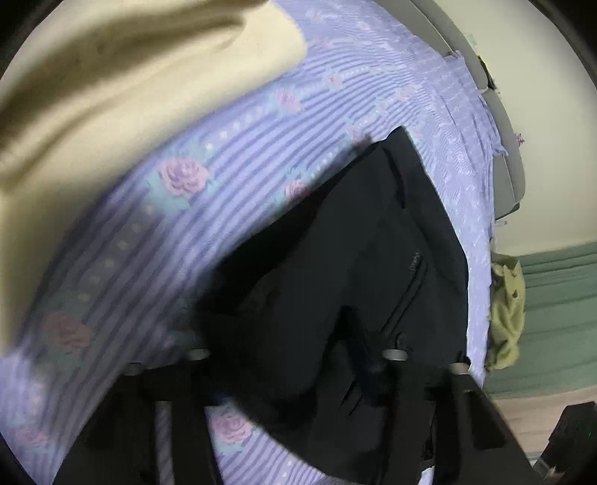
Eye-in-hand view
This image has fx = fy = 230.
How far does pixel (384,239) lie from the point of view of this shot? (Unit: cm)
approx. 14.4 cm

pixel (244,199) vs pixel (168,155), which is further away
pixel (244,199)

how much farther is pixel (381,241) compared to pixel (315,300)
(Unit: cm)
approx. 4.4 cm

Give the depth of pixel (157,329) relative to the camera. (Unit: cm)
approx. 8.0 cm

How far is pixel (185,330) from me, looking through this camera? (Unit: cm)
approx. 8.8 cm

how far pixel (315,300) from pixel (244,199)
(Unit: cm)
approx. 5.9 cm

